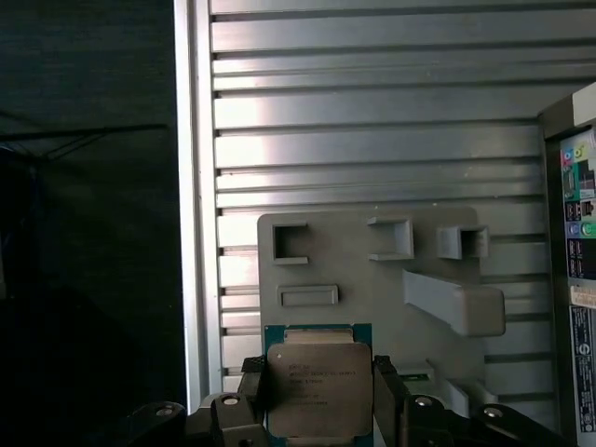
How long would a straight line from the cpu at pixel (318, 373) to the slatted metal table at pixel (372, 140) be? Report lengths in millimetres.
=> 277 mm
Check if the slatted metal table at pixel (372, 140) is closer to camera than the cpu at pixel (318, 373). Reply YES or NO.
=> NO
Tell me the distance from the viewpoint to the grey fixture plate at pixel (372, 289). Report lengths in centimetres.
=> 36.1 cm
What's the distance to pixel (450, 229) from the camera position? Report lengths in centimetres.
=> 33.7 cm
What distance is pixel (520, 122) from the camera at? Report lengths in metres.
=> 0.378 m
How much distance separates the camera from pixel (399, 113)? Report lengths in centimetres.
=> 37.5 cm
